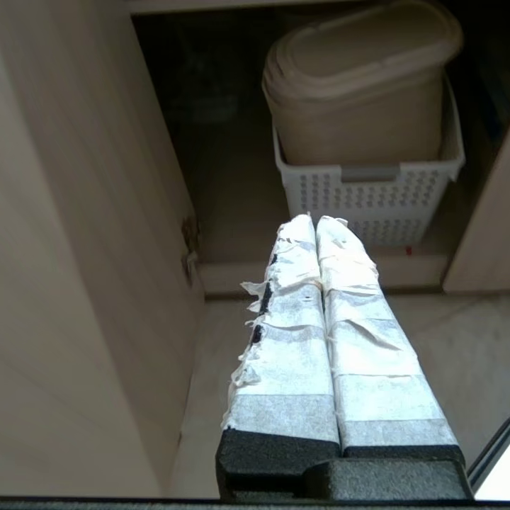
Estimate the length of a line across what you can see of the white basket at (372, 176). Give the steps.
True size: about 25.1 cm
Opposite edges: (288, 199), (463, 153)
Apparent size = sqrt((463 - 288)^2 + (199 - 153)^2) = 181 px
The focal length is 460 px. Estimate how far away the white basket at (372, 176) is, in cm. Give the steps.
Distance from the camera = focal length * true size / apparent size = 460 * 25.1 / 181 = 63.8 cm
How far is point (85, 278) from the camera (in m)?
0.401
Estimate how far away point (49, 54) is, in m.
0.343
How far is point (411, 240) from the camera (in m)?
0.764
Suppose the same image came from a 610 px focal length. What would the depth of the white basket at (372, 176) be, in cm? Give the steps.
Distance from the camera = focal length * true size / apparent size = 610 * 25.1 / 181 = 84.6 cm
